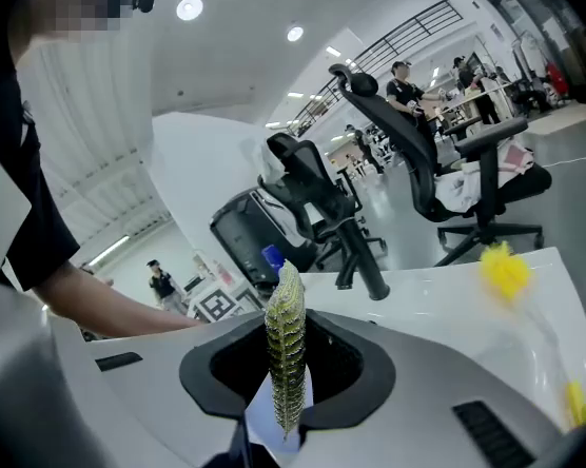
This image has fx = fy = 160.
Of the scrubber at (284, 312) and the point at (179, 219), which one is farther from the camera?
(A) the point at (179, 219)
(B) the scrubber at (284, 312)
(A)
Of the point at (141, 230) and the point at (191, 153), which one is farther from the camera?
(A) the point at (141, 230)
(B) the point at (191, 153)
(A)
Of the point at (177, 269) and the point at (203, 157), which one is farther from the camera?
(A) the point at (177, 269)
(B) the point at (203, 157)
(A)
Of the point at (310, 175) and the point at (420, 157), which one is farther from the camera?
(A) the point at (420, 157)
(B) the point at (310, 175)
(B)
